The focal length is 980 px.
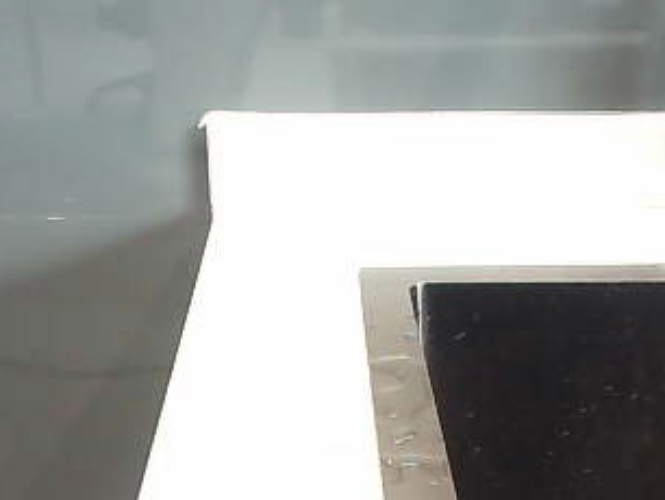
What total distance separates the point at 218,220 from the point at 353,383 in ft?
0.748

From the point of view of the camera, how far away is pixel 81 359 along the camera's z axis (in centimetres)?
66.5

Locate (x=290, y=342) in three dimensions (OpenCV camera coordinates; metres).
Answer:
(-0.018, 0.040, 0.428)

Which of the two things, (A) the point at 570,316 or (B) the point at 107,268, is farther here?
(B) the point at 107,268

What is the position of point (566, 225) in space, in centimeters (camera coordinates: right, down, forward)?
(13.8, -1.5, 58.4)

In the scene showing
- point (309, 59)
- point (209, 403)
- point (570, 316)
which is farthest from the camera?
point (309, 59)

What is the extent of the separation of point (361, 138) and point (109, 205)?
6.51 inches

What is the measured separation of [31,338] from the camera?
65.9 cm

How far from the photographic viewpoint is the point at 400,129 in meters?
0.602

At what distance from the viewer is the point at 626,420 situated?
51.6 centimetres

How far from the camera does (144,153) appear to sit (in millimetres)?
617

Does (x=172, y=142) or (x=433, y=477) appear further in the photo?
(x=172, y=142)

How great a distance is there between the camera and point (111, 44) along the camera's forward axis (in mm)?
595

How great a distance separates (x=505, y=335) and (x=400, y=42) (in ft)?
0.660

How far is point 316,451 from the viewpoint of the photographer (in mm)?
338

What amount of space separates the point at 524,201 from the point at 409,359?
0.764 ft

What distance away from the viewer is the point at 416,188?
2.010 feet

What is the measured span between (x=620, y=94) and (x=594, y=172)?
51 millimetres

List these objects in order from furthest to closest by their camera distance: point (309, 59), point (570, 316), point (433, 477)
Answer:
point (309, 59) → point (570, 316) → point (433, 477)

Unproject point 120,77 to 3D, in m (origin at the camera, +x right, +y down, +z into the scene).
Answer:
(-0.127, -0.103, 0.602)

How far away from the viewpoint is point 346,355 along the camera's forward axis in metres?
0.416

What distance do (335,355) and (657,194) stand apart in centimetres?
29.0

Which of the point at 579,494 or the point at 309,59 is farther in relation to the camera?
the point at 309,59
